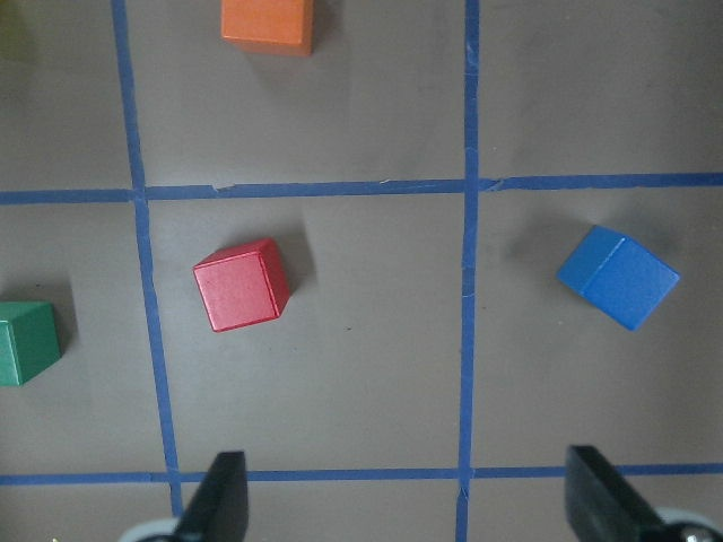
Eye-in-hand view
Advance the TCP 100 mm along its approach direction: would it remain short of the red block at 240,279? yes
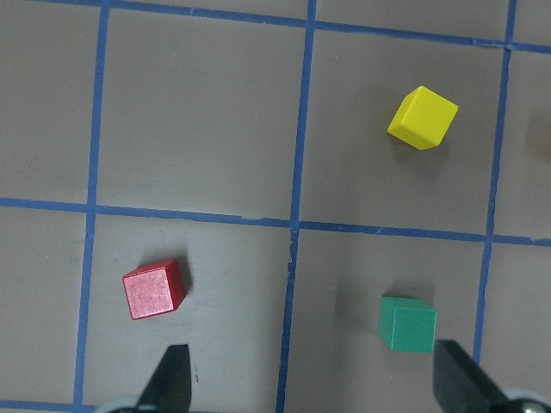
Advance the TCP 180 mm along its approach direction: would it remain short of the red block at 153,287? yes
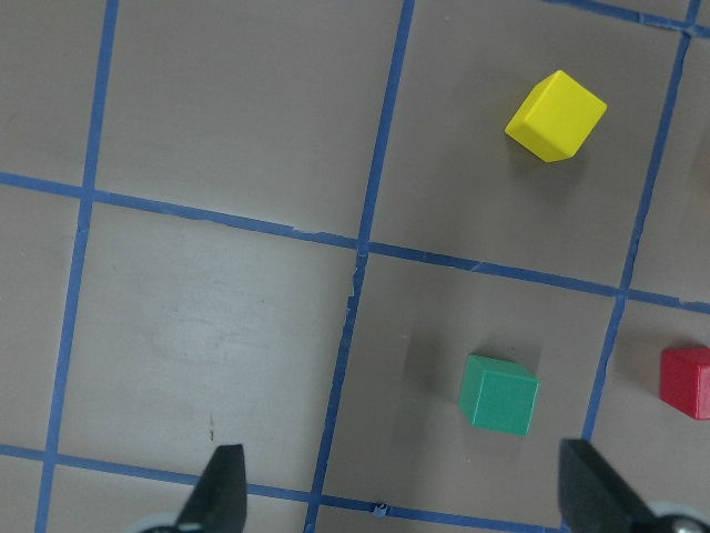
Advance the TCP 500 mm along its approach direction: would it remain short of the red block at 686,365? no
